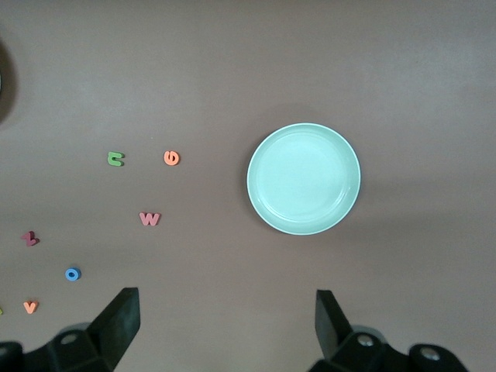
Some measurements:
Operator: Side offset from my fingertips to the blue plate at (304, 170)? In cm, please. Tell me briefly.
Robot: Around 11.1cm right.
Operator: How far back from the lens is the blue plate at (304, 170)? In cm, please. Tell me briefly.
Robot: I'd estimate 53.8cm.
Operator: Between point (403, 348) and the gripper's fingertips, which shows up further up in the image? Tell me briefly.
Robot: The gripper's fingertips are further up in the image.
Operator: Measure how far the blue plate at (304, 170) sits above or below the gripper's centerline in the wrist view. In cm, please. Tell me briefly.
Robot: That's 4.7cm up, gripper frame.
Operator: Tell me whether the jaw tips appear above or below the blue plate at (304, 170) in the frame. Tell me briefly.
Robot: The jaw tips appear below the blue plate at (304, 170) in the frame.
